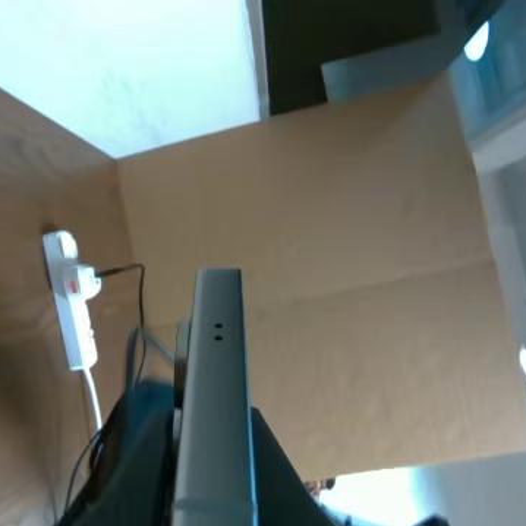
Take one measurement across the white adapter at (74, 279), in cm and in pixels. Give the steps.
True size ≈ 21.2 cm
Opposite edges: (64, 231), (94, 364)
Size in pixels = √((94 - 64)² + (364 - 231)²) = 136 px
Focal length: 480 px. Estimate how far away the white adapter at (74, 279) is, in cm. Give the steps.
Distance = focal length · true size / size in pixels = 480 · 21.2 / 136 = 74.8 cm
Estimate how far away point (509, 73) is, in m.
2.711
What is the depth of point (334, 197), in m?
1.045
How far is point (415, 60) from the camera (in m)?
1.018
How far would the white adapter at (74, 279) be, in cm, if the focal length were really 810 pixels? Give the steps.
Distance = focal length · true size / size in pixels = 810 · 21.2 / 136 = 126.3 cm
